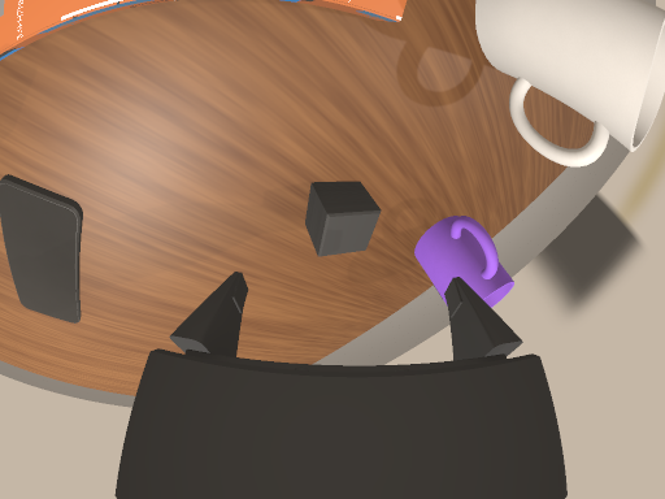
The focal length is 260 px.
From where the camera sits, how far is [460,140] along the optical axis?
0.537ft

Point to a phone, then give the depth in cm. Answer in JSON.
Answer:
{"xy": [51, 247], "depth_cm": 9.5}

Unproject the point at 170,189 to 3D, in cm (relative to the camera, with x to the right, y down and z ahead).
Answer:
(-8.9, -3.3, 12.1)

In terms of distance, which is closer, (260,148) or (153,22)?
(153,22)

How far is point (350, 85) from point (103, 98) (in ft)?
0.401

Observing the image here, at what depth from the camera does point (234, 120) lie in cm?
10.8

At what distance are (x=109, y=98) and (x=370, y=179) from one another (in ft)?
0.523

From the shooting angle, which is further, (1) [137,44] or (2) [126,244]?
(2) [126,244]

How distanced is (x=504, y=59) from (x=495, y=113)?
0.189ft

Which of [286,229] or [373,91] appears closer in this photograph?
[373,91]

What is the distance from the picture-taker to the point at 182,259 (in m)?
0.159

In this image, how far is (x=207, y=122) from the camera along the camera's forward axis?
10.4 cm

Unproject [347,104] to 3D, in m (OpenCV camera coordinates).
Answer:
(0.008, -0.076, 0.122)

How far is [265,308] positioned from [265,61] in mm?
206

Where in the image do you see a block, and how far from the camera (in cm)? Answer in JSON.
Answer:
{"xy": [340, 217], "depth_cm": 13.6}

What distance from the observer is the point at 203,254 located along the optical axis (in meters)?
0.163

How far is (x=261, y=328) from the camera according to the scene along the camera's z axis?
0.265m

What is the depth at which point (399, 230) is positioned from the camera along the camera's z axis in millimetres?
219

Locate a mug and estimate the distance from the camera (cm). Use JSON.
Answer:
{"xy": [463, 257], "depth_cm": 20.3}

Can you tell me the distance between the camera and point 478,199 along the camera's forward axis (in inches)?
8.91
